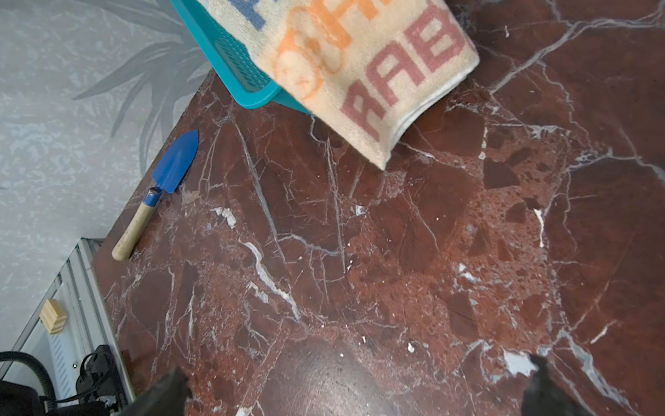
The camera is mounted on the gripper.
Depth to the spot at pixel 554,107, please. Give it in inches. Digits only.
10.1
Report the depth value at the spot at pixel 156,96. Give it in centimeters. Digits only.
57.8
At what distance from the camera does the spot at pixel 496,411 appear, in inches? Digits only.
9.1
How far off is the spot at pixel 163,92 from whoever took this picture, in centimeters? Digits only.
58.1
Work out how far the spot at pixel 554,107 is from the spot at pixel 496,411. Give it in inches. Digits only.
8.5
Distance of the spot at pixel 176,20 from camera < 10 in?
no
